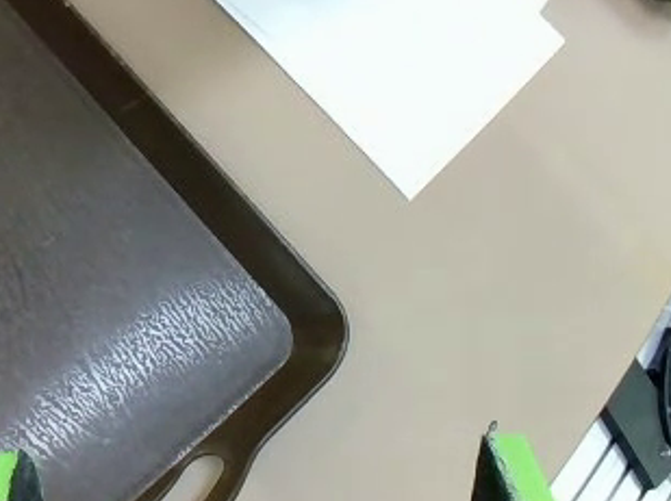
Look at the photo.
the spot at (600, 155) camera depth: 0.560 meters.
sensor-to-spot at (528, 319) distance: 0.493 meters.
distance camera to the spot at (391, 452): 0.434 meters.
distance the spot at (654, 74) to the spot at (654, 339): 0.250 meters.
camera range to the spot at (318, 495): 0.411 meters.
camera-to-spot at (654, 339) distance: 0.707 meters.
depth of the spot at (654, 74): 0.613 meters.
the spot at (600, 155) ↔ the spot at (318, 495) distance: 0.324 meters.
